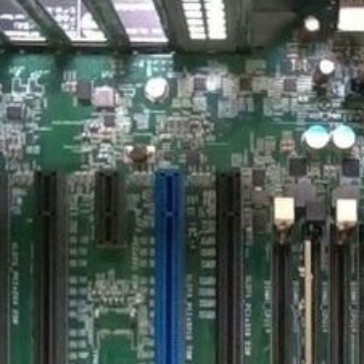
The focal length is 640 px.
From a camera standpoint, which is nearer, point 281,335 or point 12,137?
point 281,335

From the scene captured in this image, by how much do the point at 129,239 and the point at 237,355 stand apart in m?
0.06

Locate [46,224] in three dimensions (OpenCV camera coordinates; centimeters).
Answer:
(-4.6, 1.5, 22.6)

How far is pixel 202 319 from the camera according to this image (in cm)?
22.1

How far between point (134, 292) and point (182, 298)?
17 millimetres

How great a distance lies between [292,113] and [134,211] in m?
0.07

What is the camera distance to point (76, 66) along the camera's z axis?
0.23 meters

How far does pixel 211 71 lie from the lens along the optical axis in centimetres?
23.1

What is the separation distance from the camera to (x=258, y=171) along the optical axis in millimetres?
225

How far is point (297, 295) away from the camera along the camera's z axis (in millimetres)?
217

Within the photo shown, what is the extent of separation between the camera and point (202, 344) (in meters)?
0.22

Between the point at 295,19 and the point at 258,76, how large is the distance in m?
0.02

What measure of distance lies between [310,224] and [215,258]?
3.6 centimetres

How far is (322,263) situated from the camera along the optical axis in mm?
217

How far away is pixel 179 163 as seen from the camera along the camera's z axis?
22.8 cm

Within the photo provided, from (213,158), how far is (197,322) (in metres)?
0.06

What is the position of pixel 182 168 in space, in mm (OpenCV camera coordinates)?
(1, -4, 228)

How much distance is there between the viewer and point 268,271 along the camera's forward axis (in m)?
0.22

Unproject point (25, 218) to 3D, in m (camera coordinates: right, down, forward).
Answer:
(-0.054, 0.013, 0.231)
